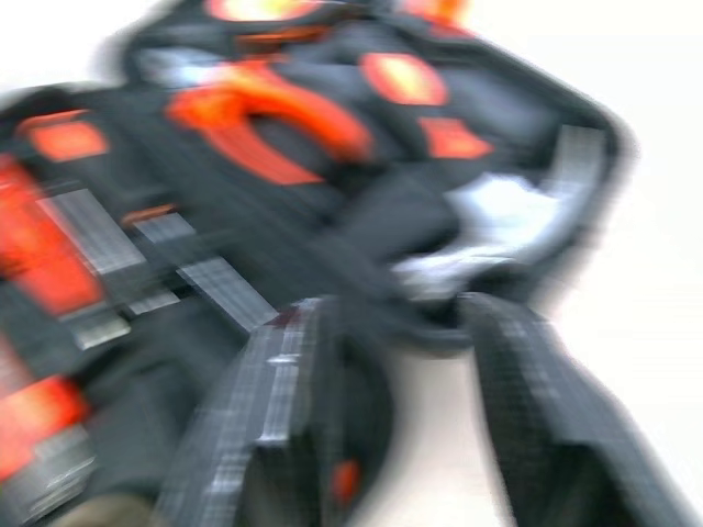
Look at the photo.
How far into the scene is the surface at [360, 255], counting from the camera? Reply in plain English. Along the camera's viewing axis, the surface at [360, 255] is 149 mm out.
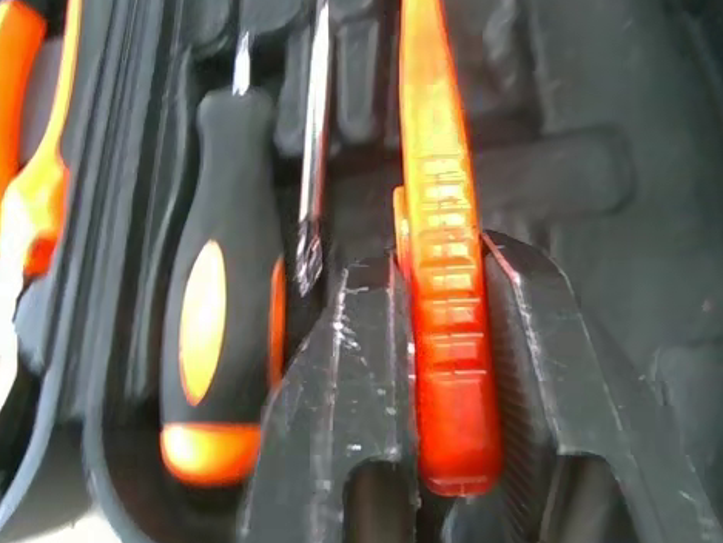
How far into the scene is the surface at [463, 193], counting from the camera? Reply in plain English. Along the camera's viewing axis, the surface at [463, 193] is 93 mm out.
